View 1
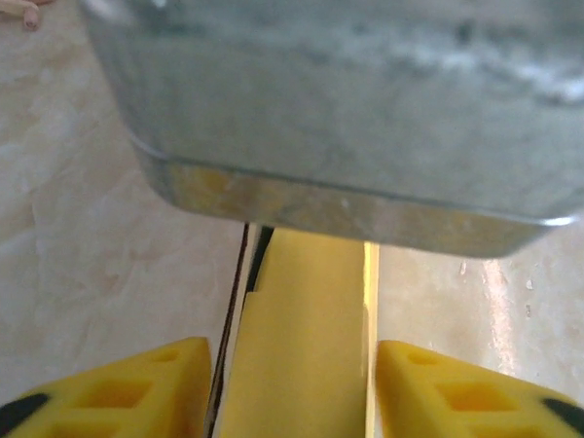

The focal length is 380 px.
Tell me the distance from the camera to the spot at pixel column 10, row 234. About 0.251 m from the camera.
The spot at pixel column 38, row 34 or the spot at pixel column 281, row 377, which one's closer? The nearer one is the spot at pixel column 281, row 377.
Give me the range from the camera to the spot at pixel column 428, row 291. Close to 0.226 m.
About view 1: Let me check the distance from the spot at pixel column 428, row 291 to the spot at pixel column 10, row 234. That's roughly 0.271 m.
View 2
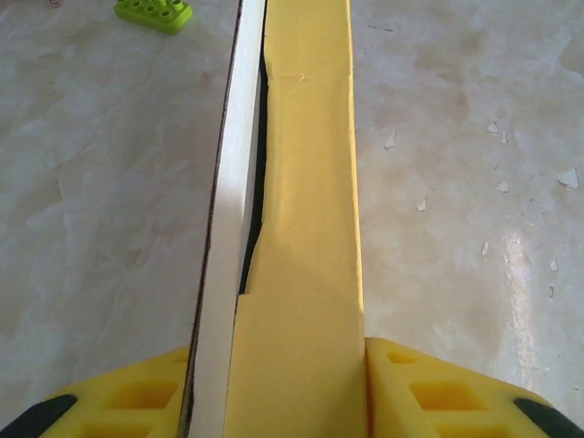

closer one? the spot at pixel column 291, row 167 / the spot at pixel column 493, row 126 The spot at pixel column 291, row 167 is nearer.
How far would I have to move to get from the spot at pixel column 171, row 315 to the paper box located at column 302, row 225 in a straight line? Just about 0.158 m.
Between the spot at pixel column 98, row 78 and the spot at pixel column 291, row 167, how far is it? About 0.282 m.
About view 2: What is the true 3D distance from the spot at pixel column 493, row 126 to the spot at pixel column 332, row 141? Approximately 0.213 m.
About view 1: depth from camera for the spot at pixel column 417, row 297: Somewhere near 0.225 m.
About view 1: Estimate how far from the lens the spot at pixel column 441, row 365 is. 0.076 m from the camera.
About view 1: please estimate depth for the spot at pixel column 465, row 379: About 0.071 m.
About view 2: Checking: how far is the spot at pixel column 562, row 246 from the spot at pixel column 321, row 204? Best guess: 0.202 m.
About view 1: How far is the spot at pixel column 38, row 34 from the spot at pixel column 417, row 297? That's roughly 0.398 m.
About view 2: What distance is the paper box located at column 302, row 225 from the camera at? The camera is 0.094 m from the paper box located at column 302, row 225.
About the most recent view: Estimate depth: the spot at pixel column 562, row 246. Roughly 0.226 m.
